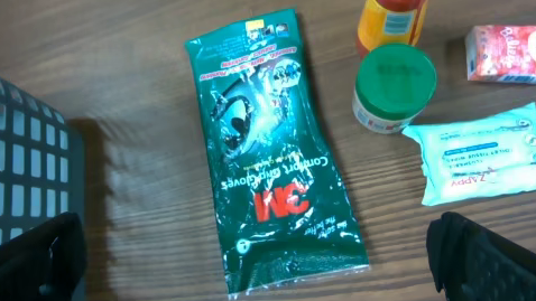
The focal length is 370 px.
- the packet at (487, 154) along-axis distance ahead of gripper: 210 millimetres
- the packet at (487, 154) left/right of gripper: right
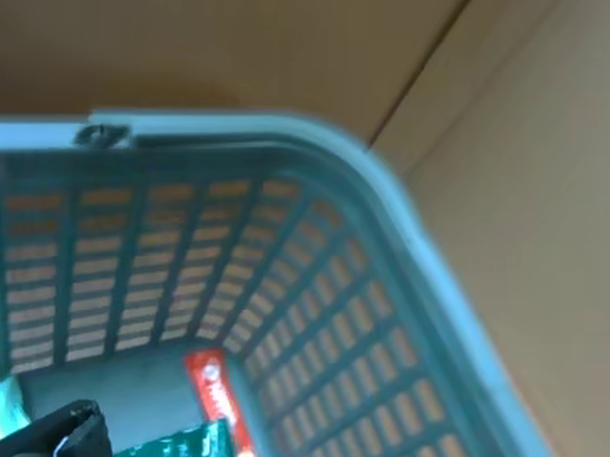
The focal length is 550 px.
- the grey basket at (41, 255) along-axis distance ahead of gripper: 201 millimetres
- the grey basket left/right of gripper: left
